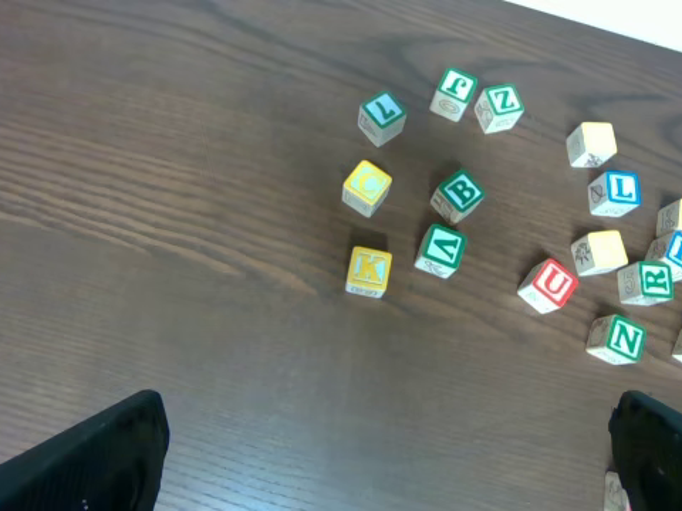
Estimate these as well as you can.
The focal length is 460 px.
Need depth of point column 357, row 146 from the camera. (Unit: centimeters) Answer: Roughly 41.2 centimeters.
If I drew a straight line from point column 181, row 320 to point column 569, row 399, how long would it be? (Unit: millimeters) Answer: Roughly 312 millimeters.
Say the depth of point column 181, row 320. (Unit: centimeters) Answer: Roughly 36.4 centimeters.
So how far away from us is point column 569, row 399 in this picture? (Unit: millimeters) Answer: Roughly 356 millimeters.
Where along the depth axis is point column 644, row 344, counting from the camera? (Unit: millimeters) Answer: Roughly 369 millimeters.
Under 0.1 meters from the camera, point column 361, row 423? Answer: Nope.
